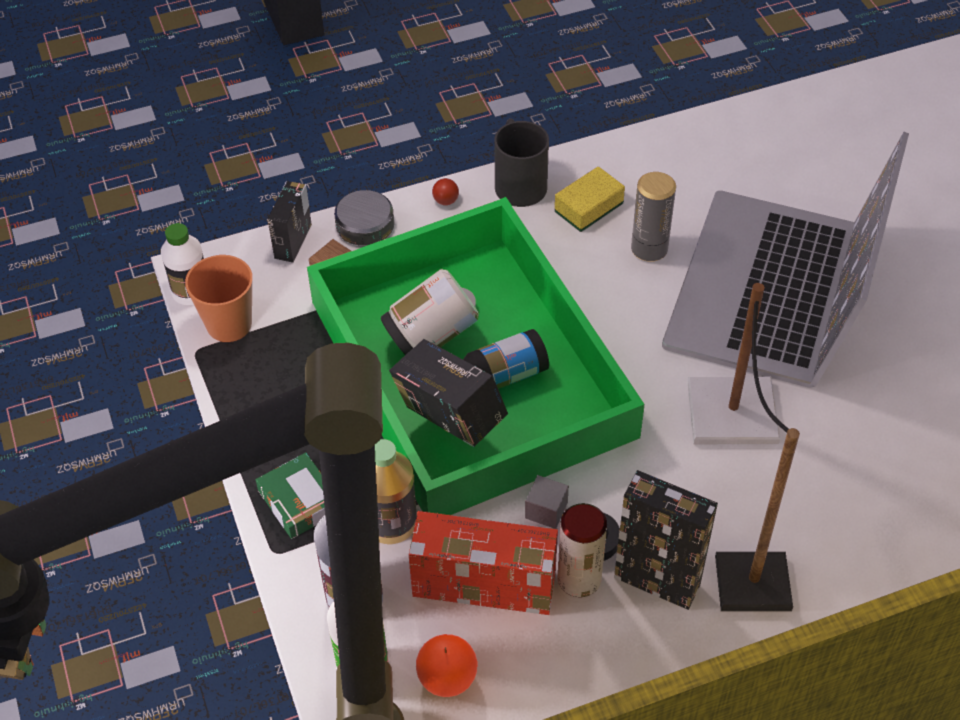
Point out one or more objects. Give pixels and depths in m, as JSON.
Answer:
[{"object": "jar", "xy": [430, 313], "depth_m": 1.933}, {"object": "sponge", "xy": [589, 199], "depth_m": 2.135}]

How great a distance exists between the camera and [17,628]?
52.42 inches

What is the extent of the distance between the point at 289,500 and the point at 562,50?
1.897m

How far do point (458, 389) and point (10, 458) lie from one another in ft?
4.237

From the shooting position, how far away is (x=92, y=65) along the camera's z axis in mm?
3441

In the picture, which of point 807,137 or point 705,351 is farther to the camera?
point 807,137

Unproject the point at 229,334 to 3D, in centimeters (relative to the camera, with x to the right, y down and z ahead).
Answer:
(-34.0, -3.5, 201.1)

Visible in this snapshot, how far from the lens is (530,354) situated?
1.939 meters

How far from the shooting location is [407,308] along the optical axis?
1.942 m

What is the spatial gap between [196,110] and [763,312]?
1736 millimetres

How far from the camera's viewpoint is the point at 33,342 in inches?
115.58

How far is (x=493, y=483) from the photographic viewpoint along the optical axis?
1.843 meters

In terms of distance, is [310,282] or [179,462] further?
[310,282]

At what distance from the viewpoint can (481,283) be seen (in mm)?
2084

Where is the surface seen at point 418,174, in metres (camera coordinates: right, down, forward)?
(-0.133, -0.401, 3.210)

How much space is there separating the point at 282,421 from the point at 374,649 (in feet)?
1.282

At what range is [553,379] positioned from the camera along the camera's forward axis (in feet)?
6.492

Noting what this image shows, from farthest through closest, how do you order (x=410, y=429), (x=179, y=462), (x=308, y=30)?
(x=308, y=30)
(x=410, y=429)
(x=179, y=462)
